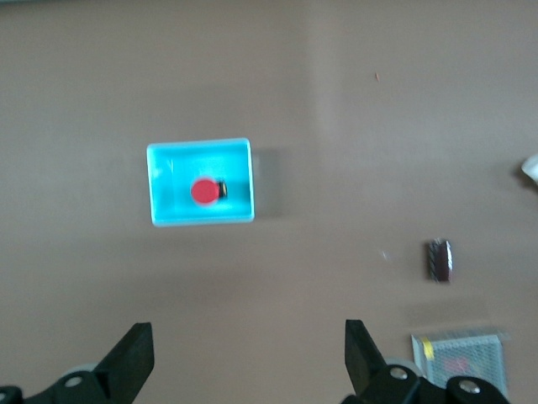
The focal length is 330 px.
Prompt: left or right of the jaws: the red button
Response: left

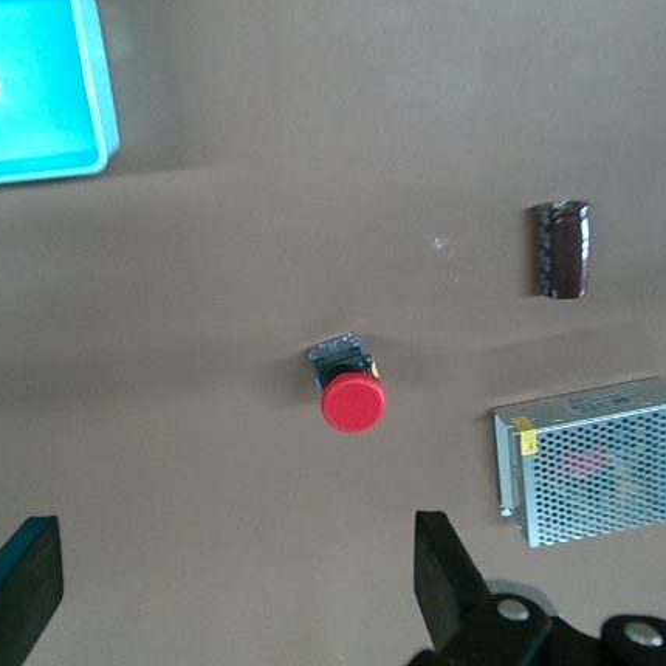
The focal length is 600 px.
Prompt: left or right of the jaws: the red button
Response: right

